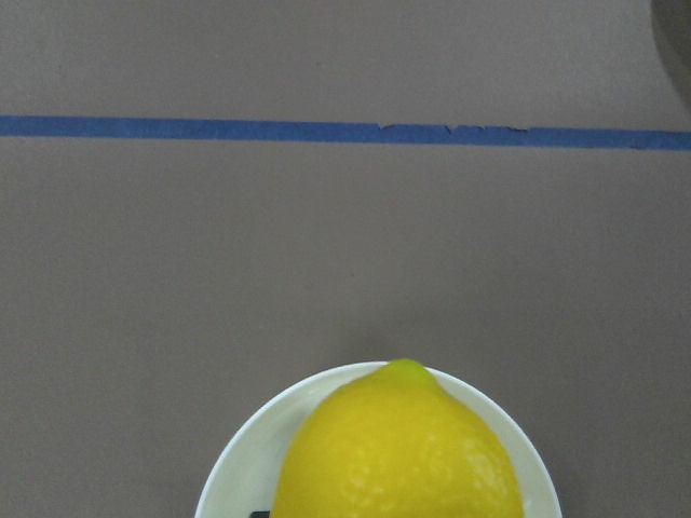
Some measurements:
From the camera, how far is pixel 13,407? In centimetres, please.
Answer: 21.1 centimetres
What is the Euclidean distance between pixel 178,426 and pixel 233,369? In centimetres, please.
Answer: 3.3 centimetres
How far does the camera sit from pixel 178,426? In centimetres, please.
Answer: 21.2 centimetres
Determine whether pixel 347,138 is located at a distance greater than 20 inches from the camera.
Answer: no
